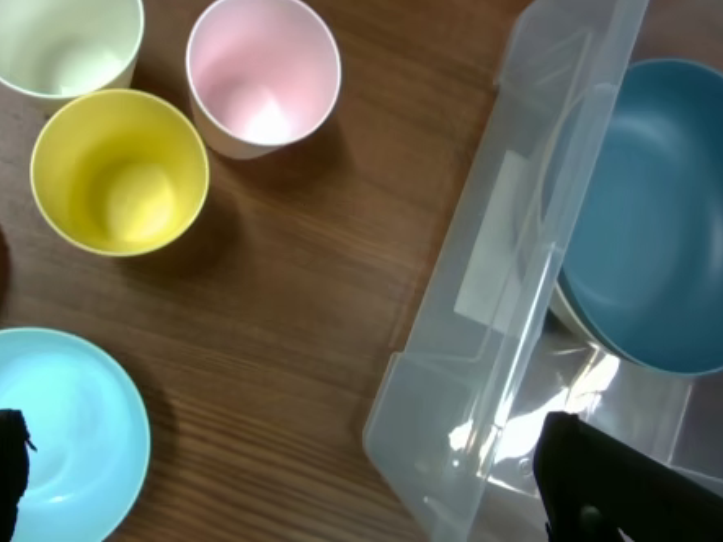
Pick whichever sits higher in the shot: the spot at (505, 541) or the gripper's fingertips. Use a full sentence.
In the shot, the gripper's fingertips appear higher than the spot at (505, 541).
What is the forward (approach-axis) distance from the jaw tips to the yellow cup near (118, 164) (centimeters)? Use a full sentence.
The forward distance from the fingertips along the tool axis to the yellow cup near (118, 164) is 23.2 centimeters.
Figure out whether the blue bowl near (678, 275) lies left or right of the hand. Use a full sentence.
In the photo, the blue bowl near (678, 275) is found to the right of the gripper.
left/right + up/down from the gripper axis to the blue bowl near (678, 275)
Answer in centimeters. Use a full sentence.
To line the gripper up with the blue bowl near (678, 275) in its own frame, it should move 28.3 centimeters right and 11.1 centimeters down.
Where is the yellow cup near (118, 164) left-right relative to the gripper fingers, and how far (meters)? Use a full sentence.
The off-center distance of the yellow cup near (118, 164) from the gripper centerline is 0.099 meters left.
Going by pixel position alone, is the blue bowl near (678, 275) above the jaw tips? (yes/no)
Yes.
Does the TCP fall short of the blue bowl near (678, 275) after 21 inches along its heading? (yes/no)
no
